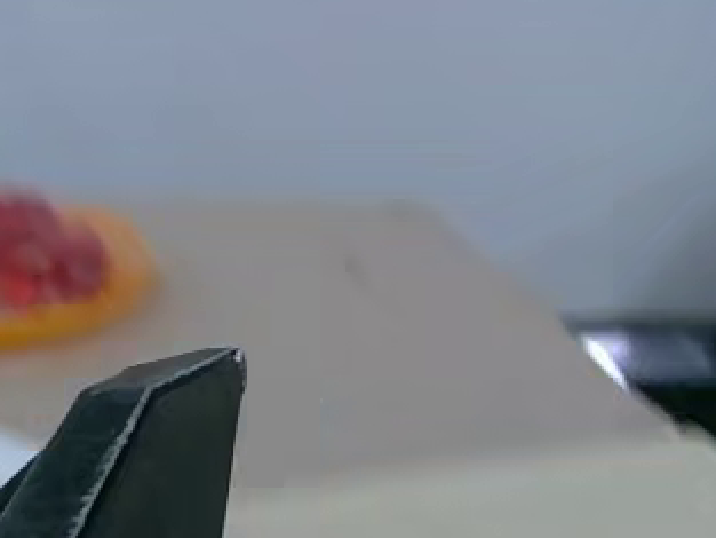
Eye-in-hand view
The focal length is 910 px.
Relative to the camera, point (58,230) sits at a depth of 21.6 inches.
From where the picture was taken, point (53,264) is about 20.6 inches away.
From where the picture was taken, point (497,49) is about 32.9 inches away.
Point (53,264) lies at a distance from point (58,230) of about 1.3 inches.
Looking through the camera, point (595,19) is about 33.7 inches away.
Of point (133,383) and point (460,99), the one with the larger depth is point (460,99).
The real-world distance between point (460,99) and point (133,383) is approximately 31.0 inches.
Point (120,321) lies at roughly 20.5 inches from the camera.
